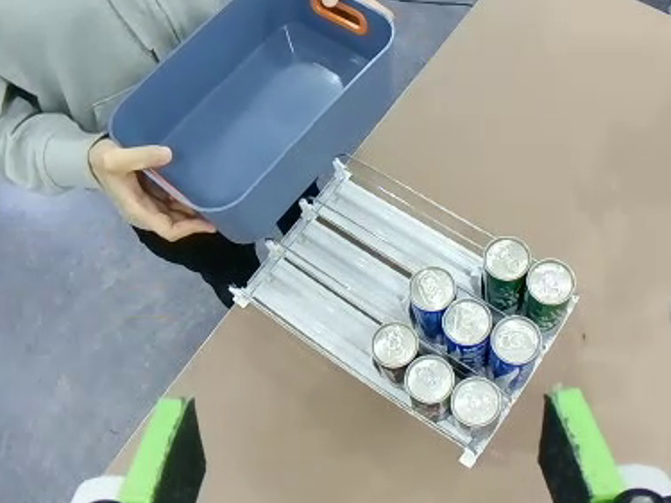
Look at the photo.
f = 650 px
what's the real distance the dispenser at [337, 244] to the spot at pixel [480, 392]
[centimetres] 31.5 centimetres
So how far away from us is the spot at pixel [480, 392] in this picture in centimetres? 63.7 centimetres
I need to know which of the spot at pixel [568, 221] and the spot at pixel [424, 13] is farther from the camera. The spot at pixel [424, 13]
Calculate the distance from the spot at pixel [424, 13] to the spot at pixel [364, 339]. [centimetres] 172.9 centimetres
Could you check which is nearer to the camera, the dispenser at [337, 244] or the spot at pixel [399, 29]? The dispenser at [337, 244]
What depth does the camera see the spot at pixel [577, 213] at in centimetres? 82.3 centimetres
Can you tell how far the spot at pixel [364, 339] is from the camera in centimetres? 81.0 centimetres
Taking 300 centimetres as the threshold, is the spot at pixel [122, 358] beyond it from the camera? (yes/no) No
